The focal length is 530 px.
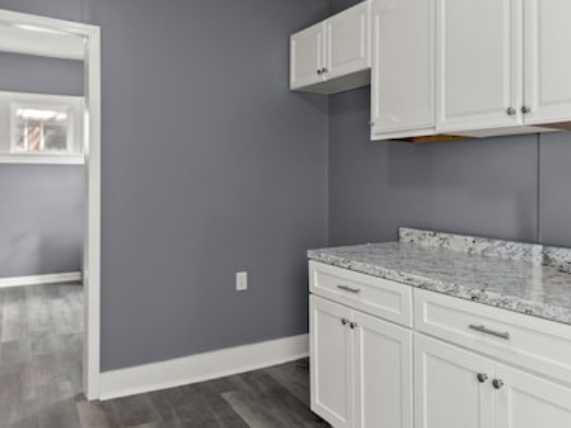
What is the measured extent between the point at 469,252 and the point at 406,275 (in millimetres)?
618

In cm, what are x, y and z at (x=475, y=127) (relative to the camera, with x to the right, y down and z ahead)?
(77, -35, 207)

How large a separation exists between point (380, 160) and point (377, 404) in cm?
149

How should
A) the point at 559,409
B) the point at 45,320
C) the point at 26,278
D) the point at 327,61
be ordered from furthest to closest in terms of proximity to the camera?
the point at 26,278
the point at 45,320
the point at 327,61
the point at 559,409

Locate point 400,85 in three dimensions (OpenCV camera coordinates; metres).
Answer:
(0.55, -0.62, 2.46)

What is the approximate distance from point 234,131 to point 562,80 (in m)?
2.18

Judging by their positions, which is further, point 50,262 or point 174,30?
point 50,262

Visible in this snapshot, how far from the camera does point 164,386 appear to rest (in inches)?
130

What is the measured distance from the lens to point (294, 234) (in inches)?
145

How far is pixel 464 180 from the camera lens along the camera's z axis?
2.56 metres

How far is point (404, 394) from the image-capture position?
2.07 metres

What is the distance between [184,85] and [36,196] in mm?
3715

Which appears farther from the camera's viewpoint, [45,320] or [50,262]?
[50,262]

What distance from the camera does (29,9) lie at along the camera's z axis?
9.57ft

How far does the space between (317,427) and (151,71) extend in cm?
217

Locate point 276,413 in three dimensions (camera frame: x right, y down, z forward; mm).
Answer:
(-34, 1028, 2875)

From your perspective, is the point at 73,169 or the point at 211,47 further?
the point at 73,169

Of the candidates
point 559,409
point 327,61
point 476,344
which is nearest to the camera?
point 559,409

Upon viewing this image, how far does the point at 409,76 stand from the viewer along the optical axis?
2403 millimetres

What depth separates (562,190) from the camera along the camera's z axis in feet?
6.80

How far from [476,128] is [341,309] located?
100 centimetres

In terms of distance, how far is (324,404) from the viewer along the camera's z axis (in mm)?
2587

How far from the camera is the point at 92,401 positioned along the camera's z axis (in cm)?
314
